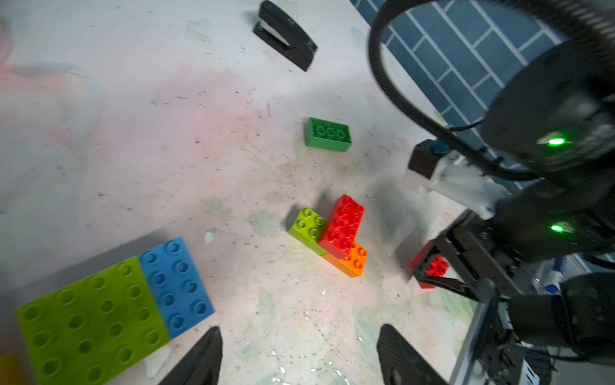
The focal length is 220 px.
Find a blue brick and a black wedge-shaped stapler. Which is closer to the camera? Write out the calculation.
Blue brick: pixel (176, 286), depth ≈ 16.2 cm
Black wedge-shaped stapler: pixel (284, 34), depth ≈ 31.9 cm
Compare the depths: 16.2 < 31.9
Closer: blue brick
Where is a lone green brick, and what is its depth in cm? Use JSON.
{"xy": [327, 134], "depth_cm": 29.9}
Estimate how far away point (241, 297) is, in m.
0.211
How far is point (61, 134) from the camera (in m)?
0.201
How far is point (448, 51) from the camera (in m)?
0.464
